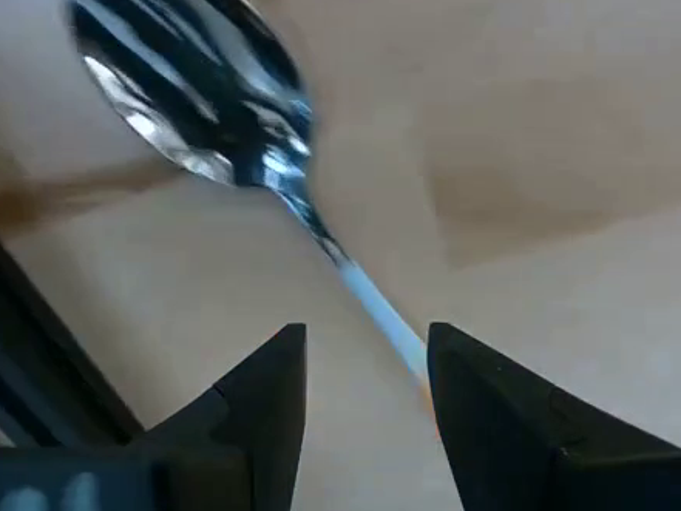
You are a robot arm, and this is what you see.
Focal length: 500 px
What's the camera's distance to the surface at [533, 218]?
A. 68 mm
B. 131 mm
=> B
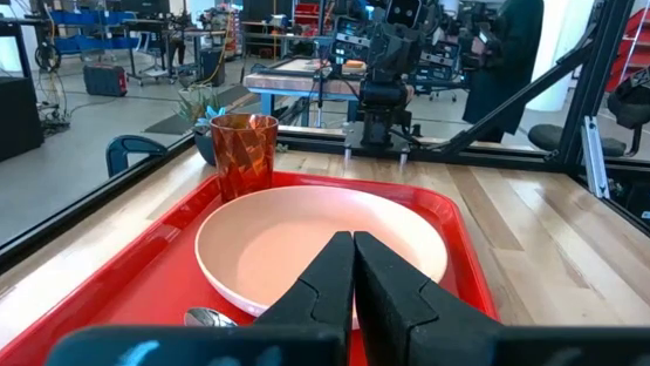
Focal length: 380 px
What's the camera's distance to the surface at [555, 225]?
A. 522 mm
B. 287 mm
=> A
